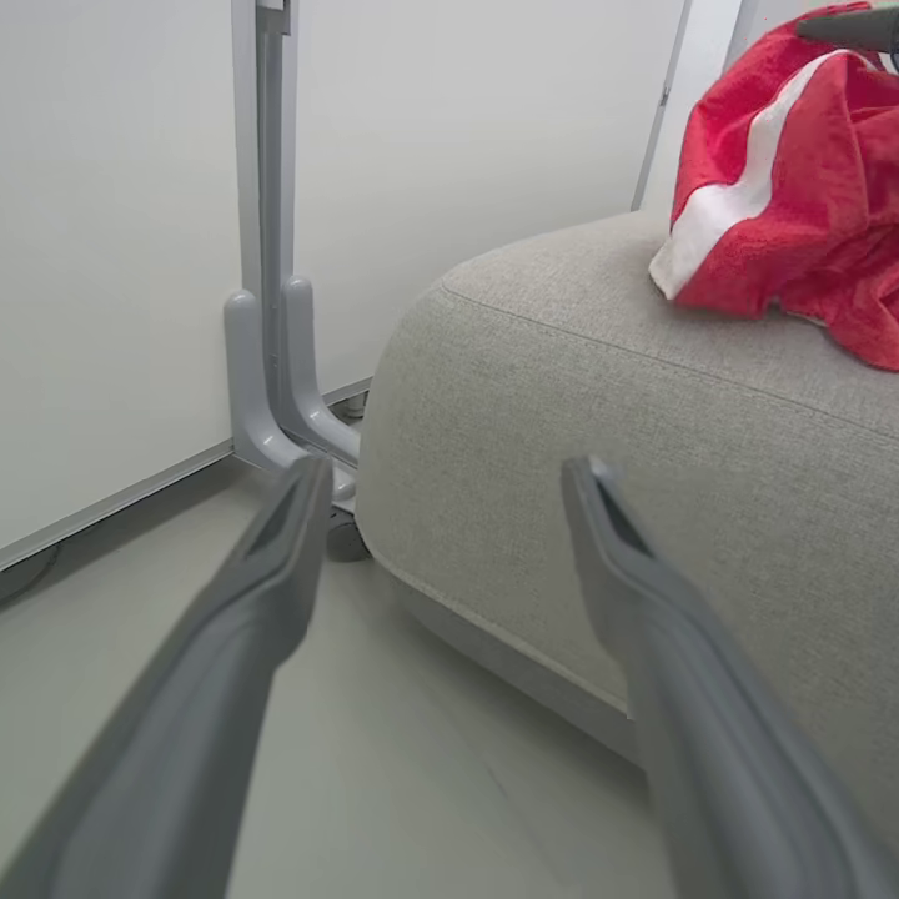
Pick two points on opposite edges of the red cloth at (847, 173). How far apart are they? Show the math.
Physical span: about 13.4 cm
Edges: (804, 314), (881, 67)
Span in the image = sqrt((881 - 804)^2 + (314 - 67)^2) = 259 px
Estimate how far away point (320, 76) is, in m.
0.579
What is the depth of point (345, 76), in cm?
60.5
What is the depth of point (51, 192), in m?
0.420
